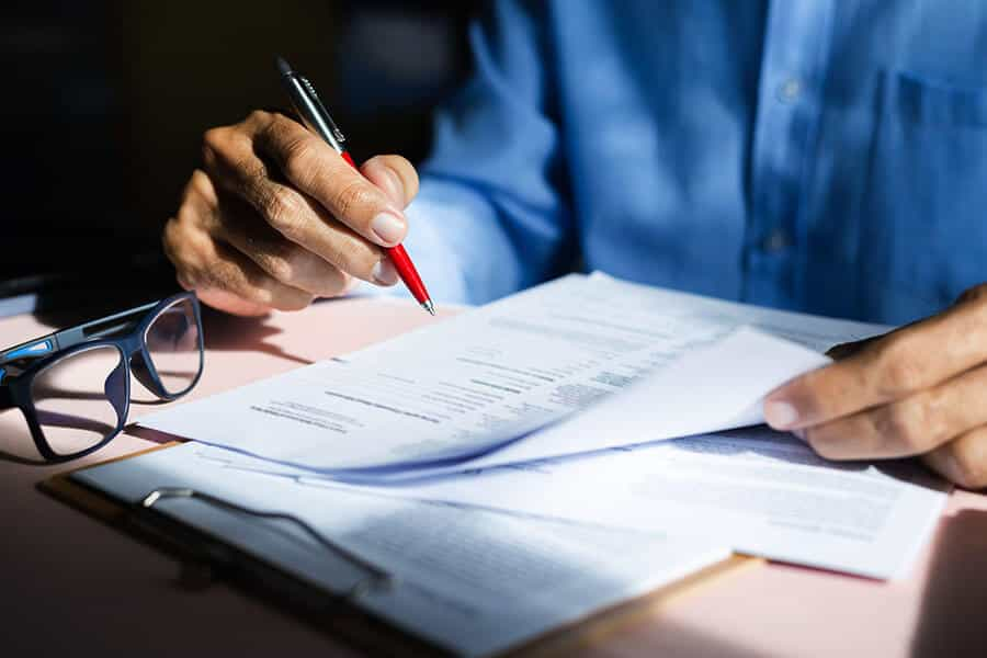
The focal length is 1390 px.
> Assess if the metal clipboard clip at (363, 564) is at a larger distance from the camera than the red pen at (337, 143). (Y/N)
N
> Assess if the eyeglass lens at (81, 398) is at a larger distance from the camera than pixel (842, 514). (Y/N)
Y
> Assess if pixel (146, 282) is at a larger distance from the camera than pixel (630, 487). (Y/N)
Y
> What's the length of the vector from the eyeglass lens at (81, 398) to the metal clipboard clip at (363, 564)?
19.9 centimetres
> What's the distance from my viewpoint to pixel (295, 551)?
43.4 centimetres
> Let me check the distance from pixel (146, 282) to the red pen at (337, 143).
16.9 centimetres
